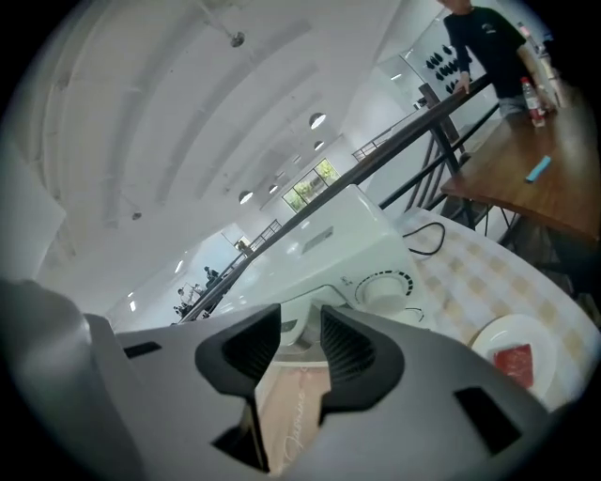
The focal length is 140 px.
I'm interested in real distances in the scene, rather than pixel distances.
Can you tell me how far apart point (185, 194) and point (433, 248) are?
524.6cm

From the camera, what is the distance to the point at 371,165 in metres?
0.566

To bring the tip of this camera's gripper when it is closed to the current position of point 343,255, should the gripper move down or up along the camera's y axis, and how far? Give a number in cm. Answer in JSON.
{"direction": "up", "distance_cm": 3.8}

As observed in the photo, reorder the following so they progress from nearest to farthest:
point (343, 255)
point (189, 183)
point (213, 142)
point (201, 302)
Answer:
point (343, 255)
point (201, 302)
point (213, 142)
point (189, 183)

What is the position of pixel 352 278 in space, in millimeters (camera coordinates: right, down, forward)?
(49, 38, 126)

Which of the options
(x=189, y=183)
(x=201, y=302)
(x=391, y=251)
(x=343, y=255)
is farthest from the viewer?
(x=189, y=183)

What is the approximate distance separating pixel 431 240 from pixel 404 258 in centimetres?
38.2

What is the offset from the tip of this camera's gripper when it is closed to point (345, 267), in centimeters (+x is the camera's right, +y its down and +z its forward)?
(4.7, -2.7, 1.7)

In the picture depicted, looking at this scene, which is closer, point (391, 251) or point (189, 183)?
point (391, 251)

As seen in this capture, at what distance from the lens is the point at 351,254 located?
0.378 feet

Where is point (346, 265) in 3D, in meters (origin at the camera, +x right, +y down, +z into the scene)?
(0.041, 0.024, 0.121)

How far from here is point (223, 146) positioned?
3.233 metres

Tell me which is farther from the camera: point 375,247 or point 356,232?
point 356,232

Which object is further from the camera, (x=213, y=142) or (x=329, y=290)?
(x=213, y=142)

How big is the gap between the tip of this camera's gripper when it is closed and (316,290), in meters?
0.036

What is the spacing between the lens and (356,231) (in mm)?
135

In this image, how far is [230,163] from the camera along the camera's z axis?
159.48 inches

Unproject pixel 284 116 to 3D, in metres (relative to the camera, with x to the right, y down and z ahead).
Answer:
(-0.525, -3.855, 3.692)

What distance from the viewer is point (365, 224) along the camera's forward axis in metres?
0.134

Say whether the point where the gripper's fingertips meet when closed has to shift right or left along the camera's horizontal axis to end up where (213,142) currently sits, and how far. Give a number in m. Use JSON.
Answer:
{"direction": "left", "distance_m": 2.193}

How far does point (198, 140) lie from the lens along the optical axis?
8.099 feet

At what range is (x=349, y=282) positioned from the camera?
13.0cm

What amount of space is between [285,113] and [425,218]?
503.7cm

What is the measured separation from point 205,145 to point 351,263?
4238 millimetres

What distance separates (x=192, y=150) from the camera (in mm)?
2558

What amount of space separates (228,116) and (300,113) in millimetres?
2668

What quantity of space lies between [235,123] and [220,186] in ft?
7.868
